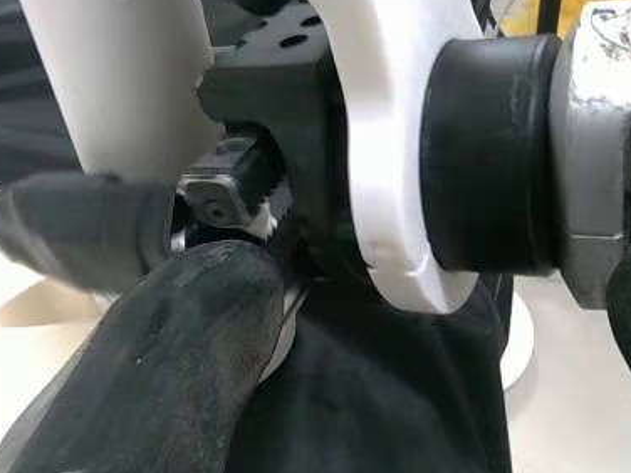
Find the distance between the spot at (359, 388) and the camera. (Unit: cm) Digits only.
19.4
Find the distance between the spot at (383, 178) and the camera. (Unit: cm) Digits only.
10.9
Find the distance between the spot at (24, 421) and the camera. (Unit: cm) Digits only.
6.7
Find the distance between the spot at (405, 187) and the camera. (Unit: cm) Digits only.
11.0
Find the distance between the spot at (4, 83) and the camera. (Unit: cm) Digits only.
32.8
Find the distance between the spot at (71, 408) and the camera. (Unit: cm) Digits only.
6.2
